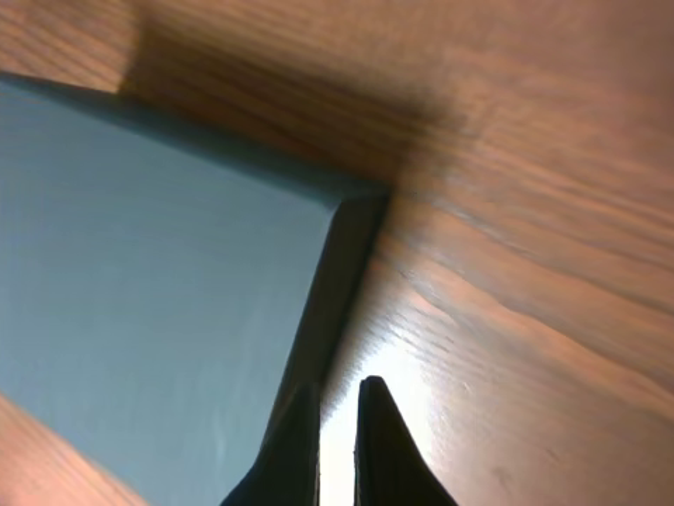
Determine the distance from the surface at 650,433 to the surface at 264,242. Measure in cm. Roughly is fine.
20
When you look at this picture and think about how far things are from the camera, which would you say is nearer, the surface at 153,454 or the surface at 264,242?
surface at 264,242
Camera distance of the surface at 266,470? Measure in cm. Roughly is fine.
6
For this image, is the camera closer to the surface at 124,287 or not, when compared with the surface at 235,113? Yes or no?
Yes
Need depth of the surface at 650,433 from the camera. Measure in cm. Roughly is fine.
22
